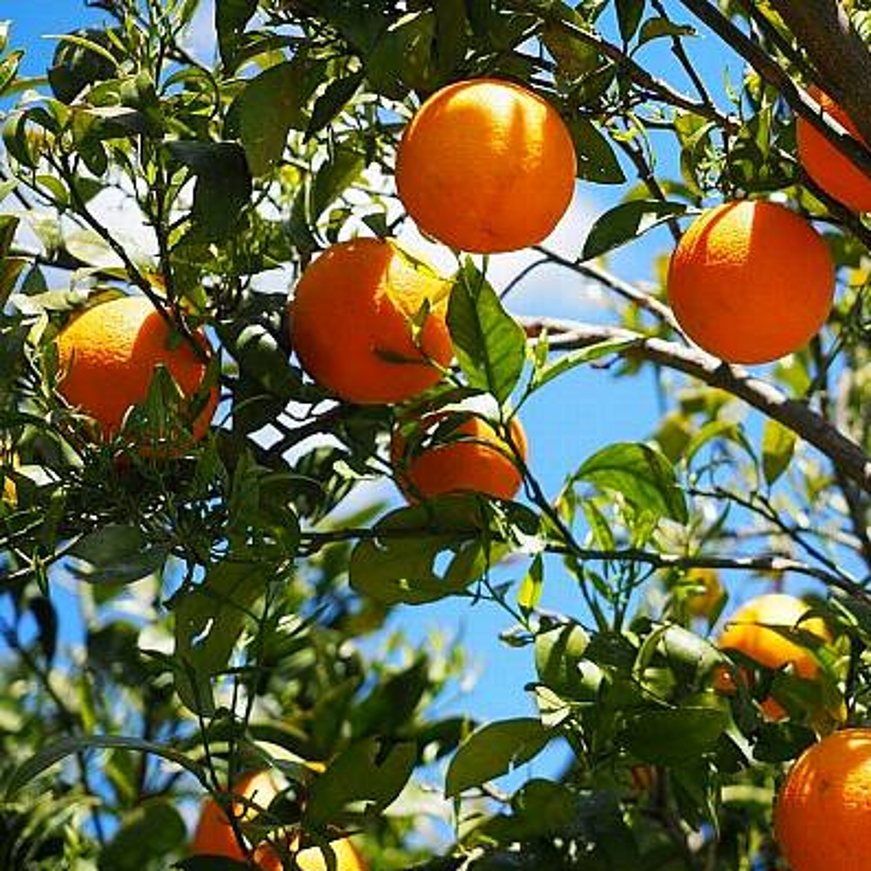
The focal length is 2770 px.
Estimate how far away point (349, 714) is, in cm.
163.5
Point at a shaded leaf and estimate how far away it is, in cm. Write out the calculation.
Pixel: (485, 334)
Edge pixels: (461, 266), (505, 400)
Size in the image = sqrt((505 - 461)^2 + (400 - 266)^2) = 141 px
True size: about 6.1 cm
Distance = focal length * true size / size in the image = 2770 * 6.1 / 141 = 119.8 cm
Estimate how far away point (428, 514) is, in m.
1.275
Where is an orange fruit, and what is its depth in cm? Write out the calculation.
Pixel: (485, 167)
Edge pixels: (398, 154), (573, 178)
Size in the image = sqrt((573 - 398)^2 + (178 - 154)^2) = 177 px
True size: about 7.4 cm
Distance = focal length * true size / size in the image = 2770 * 7.4 / 177 = 115.8 cm
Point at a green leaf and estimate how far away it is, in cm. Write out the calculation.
Pixel: (422, 551)
Edge pixels: (349, 582), (485, 527)
Size in the image = sqrt((485 - 349)^2 + (582 - 527)^2) = 147 px
True size: about 6.8 cm
Distance = focal length * true size / size in the image = 2770 * 6.8 / 147 = 128.1 cm
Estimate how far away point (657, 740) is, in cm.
125.0
